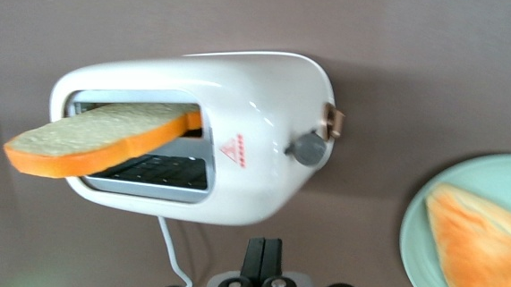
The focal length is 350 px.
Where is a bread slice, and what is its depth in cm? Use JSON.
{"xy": [489, 251], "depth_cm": 30.7}
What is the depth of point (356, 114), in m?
0.370
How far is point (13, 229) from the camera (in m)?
0.637
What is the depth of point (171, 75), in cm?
24.8
